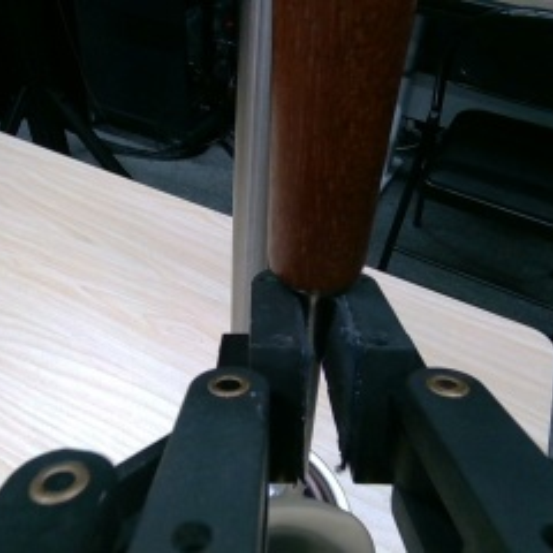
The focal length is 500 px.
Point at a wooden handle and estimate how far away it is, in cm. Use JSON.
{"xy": [339, 40], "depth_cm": 6.7}
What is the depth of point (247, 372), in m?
0.074
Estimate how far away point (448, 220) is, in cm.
161.9
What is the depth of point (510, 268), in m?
1.470
